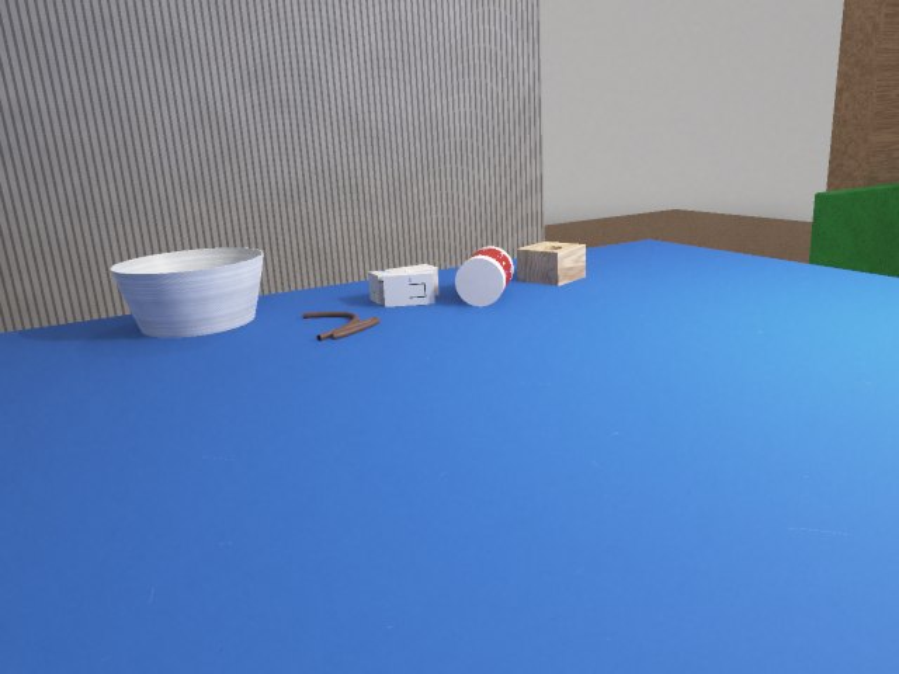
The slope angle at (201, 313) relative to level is 74°.
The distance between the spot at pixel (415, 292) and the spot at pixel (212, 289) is 8 in.
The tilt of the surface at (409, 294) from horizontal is 90°.
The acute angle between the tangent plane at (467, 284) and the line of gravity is 0°.
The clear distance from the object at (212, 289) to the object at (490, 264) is 8 in.
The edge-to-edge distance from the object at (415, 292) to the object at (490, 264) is 1 in.
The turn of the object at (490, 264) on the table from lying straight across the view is 77°.
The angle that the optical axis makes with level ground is 16°.
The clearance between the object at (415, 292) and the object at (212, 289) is 5 in.
